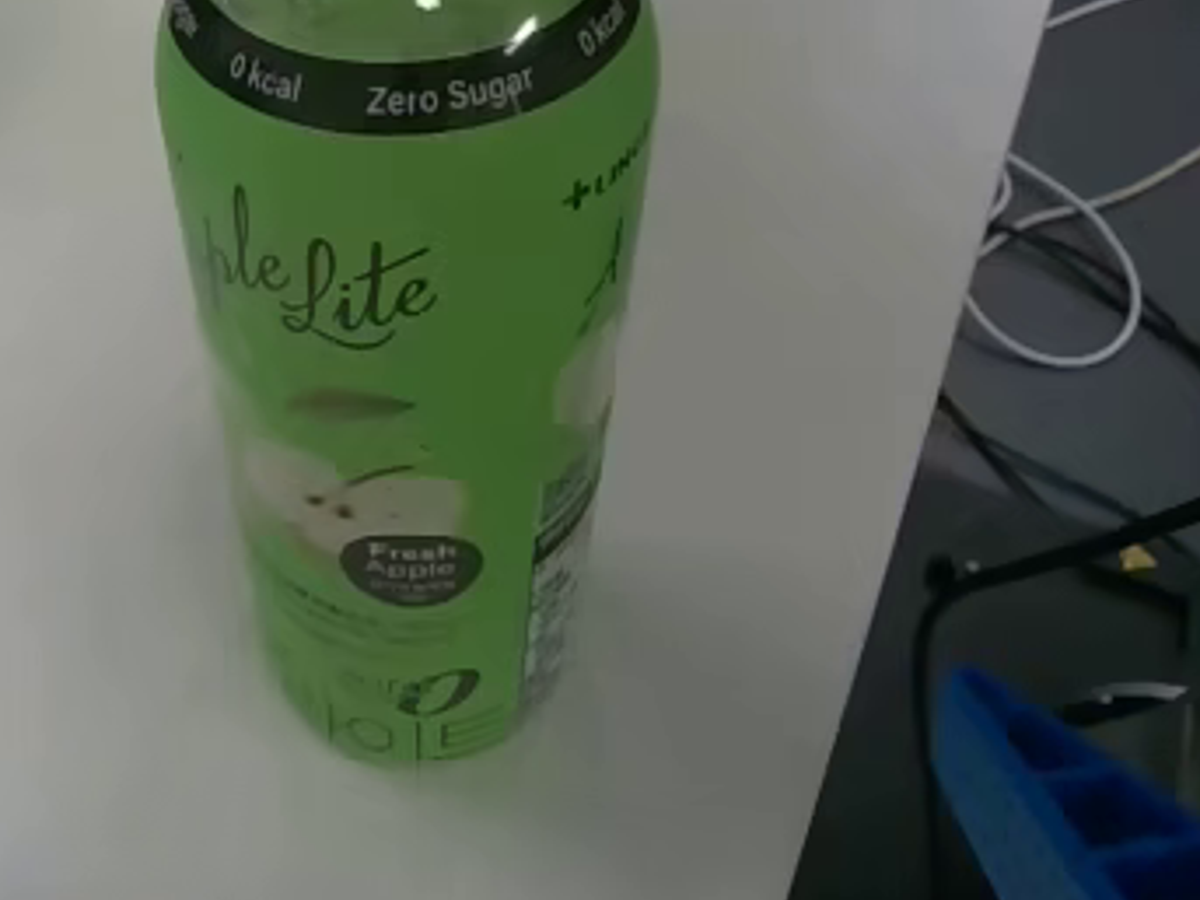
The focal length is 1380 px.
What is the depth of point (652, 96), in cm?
16.7
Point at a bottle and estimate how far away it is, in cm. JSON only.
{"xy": [411, 120], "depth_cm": 14.6}
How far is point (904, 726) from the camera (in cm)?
83.0
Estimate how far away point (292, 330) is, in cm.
17.0
